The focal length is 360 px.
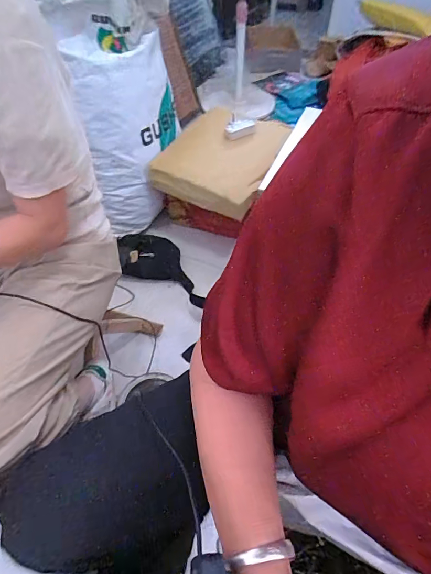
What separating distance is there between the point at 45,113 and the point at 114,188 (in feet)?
2.261

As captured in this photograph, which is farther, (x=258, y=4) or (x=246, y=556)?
(x=258, y=4)

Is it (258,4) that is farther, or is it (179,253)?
(258,4)

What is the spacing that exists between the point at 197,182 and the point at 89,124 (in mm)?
324

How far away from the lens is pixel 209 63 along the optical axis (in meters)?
2.053

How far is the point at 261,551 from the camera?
10.37 inches

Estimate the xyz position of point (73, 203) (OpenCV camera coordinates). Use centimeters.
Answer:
(-22.8, -13.4, 58.0)

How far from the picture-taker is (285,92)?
1.852 metres

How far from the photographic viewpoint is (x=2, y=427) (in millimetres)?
426

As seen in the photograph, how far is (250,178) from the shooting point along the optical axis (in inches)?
40.81

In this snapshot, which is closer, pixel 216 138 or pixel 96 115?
pixel 96 115

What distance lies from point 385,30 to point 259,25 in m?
1.349

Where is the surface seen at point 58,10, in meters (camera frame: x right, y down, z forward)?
(-0.360, -0.636, 0.833)

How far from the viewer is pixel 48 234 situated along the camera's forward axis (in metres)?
0.535

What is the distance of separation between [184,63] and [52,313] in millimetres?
1794

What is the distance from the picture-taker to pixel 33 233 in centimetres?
49.9

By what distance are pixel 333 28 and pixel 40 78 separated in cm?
221.4

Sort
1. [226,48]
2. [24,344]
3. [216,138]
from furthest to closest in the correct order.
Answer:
[226,48] > [216,138] > [24,344]

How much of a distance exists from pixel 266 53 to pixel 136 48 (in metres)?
1.269

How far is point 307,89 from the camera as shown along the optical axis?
182.6cm

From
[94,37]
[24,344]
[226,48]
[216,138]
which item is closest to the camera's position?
[24,344]

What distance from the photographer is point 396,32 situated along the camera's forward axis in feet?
4.336

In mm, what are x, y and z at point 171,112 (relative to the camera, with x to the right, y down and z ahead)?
(-138, -552, 1142)
